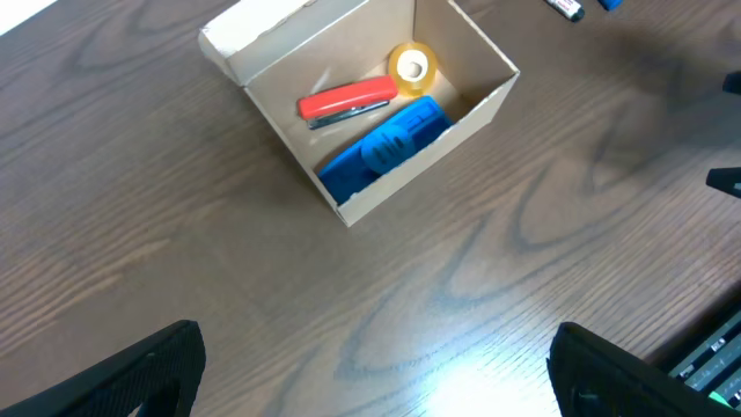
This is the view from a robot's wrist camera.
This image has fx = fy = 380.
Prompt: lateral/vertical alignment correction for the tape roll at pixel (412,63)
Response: Right 42 mm; up 35 mm

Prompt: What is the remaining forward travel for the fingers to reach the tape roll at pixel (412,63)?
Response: 363 mm

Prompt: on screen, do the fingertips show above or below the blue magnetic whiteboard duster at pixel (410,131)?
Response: Below

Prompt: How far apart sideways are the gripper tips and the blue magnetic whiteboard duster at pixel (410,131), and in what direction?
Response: Right 37 mm

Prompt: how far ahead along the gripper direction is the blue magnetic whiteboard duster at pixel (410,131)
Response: 301 mm

